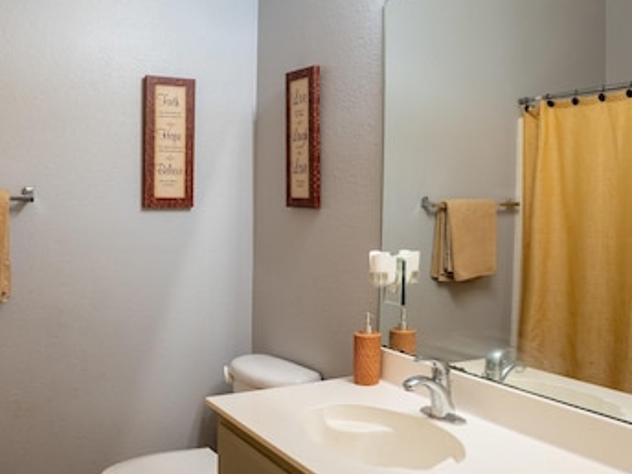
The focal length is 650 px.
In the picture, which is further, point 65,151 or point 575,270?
point 65,151

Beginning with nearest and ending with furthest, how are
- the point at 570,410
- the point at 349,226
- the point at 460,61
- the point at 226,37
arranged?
the point at 570,410 < the point at 460,61 < the point at 349,226 < the point at 226,37

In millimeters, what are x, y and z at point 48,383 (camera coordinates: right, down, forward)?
(-1009, 548, 2385)

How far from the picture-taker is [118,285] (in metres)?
2.49

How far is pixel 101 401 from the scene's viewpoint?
2.48 m

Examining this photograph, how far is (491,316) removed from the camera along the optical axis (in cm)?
172

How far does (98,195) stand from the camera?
2423mm

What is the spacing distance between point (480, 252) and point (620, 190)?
42 centimetres

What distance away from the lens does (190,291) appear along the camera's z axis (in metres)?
2.63

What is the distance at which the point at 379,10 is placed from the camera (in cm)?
202

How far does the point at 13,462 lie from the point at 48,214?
923 millimetres

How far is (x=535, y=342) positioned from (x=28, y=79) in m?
1.90

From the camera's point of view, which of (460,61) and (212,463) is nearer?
(460,61)

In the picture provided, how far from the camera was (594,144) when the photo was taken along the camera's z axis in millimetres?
1449

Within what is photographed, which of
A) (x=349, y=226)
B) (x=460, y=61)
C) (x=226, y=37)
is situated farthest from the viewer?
(x=226, y=37)

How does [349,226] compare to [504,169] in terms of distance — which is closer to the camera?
[504,169]

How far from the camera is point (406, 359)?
1.91 metres

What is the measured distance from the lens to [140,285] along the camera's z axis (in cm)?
253

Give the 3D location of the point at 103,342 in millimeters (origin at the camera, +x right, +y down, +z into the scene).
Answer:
(-829, 409, 2475)

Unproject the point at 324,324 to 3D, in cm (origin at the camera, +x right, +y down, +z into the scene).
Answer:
(2, 30, 229)

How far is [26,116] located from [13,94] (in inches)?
3.5

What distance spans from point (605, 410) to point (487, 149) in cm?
68

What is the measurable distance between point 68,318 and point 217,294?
0.60 metres
